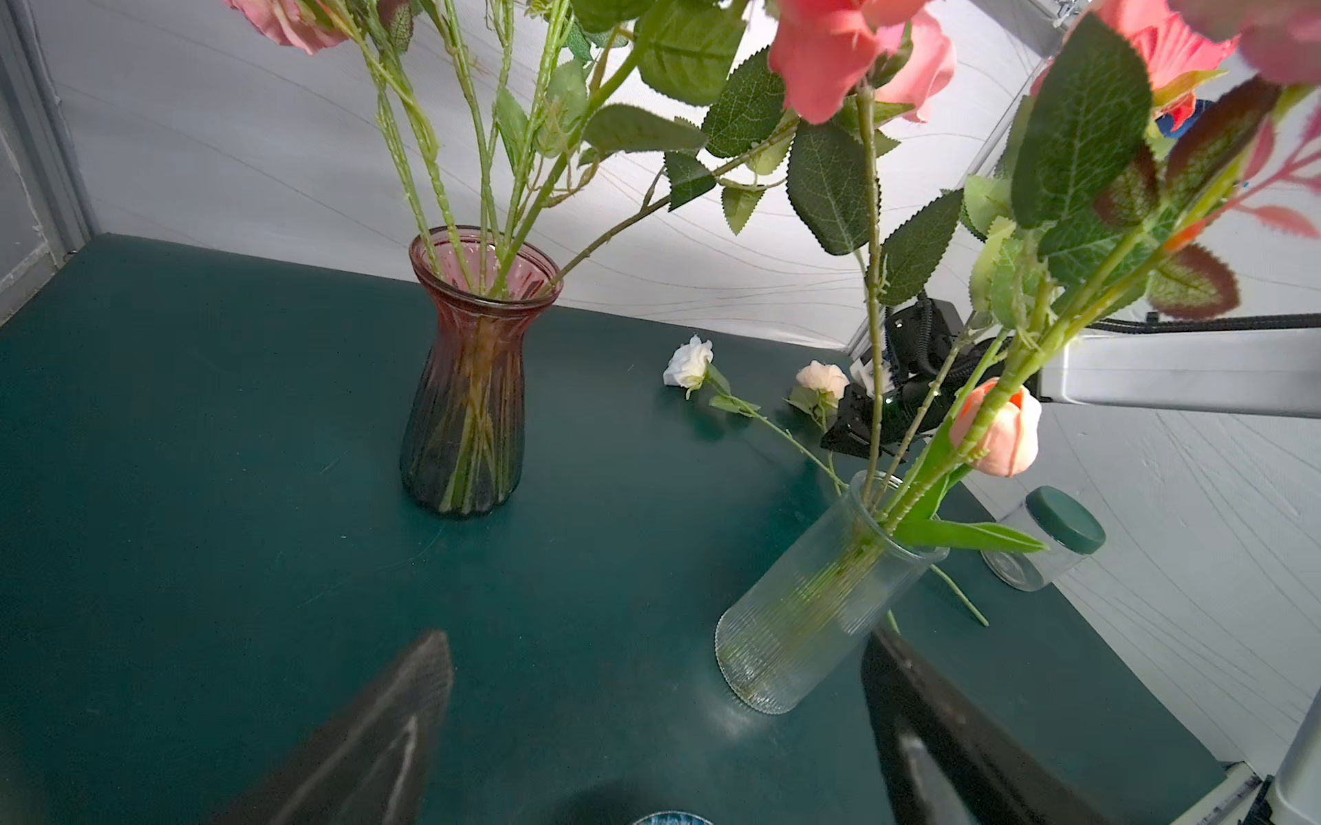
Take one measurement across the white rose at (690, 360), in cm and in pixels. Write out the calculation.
True size ~ 6.9 cm
Edge pixels: (679, 386), (700, 340)
Size in pixels = sqrt((700 - 679)**2 + (386 - 340)**2) = 51 px
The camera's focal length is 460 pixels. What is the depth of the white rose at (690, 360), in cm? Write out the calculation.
Distance = focal length * true size / size in pixels = 460 * 6.9 / 51 = 62.2 cm
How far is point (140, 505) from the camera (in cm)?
32.9
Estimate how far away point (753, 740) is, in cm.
35.8
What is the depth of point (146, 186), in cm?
48.8
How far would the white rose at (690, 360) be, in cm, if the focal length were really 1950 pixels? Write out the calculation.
Distance = focal length * true size / size in pixels = 1950 * 6.9 / 51 = 263.8 cm
